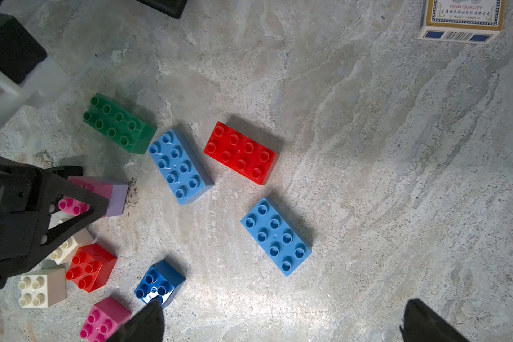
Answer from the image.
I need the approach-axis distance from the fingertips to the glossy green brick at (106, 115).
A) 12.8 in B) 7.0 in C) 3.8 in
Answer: B) 7.0 in
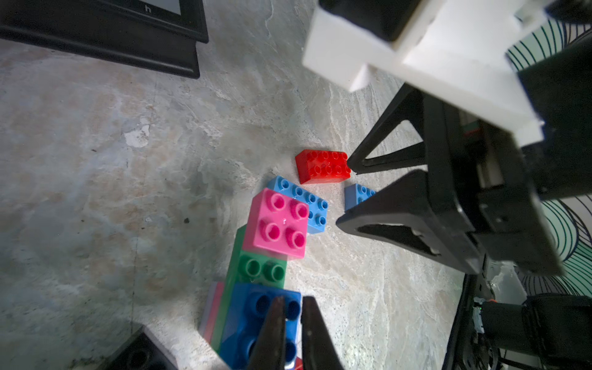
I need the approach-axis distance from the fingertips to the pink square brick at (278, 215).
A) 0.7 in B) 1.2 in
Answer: B) 1.2 in
